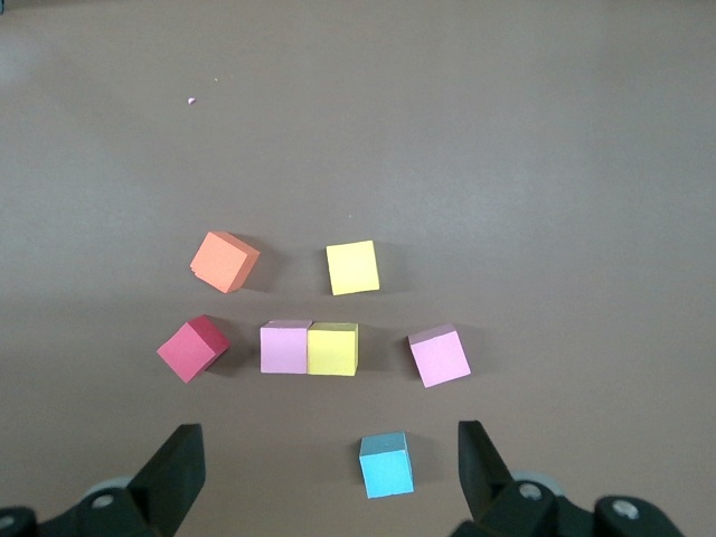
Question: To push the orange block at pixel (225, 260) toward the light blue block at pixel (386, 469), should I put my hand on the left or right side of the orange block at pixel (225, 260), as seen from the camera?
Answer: Left

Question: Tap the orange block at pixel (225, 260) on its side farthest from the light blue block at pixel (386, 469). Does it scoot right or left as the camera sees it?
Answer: Right

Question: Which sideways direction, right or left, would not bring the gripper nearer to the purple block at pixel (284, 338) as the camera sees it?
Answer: Right

